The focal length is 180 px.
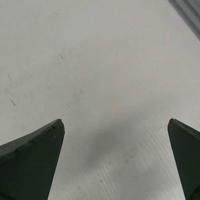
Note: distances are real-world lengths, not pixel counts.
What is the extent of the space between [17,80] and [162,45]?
23.1 centimetres

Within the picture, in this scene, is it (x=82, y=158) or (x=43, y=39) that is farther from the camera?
(x=43, y=39)

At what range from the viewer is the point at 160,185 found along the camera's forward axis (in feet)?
0.714

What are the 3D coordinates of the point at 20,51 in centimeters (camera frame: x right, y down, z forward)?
(-12.9, -7.9, 30.8)

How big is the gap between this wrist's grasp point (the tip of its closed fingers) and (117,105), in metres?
0.108

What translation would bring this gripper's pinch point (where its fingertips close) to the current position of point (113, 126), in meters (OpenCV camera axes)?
(0.006, 0.017, 0.100)

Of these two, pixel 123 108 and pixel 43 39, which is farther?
pixel 43 39

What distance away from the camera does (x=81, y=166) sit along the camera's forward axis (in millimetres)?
241

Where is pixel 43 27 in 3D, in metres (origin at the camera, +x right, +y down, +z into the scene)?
(-0.095, -0.122, 0.314)

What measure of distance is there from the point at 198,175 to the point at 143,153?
145mm

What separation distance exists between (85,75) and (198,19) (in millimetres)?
202

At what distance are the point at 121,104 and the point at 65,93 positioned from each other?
0.084 m

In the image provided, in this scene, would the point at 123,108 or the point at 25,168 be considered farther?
the point at 123,108

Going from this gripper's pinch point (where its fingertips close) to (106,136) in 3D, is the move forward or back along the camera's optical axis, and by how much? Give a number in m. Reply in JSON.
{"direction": "forward", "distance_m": 0.097}

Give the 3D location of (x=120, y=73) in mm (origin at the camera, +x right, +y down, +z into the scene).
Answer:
(31, -40, 268)

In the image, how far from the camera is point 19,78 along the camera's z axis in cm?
29.4

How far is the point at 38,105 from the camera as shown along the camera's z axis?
27.6 centimetres

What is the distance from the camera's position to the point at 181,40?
10.44 inches

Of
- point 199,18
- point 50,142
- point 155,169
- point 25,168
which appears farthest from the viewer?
point 199,18

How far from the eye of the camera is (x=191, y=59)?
0.836 feet

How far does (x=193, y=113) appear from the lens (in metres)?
0.234

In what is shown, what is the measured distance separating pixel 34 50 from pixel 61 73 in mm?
66

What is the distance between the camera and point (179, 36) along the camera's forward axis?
0.268 m

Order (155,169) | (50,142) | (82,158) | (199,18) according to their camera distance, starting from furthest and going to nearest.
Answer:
(199,18) > (82,158) > (155,169) > (50,142)

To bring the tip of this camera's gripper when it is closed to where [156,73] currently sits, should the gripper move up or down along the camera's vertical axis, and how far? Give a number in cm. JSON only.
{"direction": "up", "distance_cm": 5.7}

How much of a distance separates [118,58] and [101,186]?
0.596 feet

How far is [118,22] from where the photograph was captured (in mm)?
293
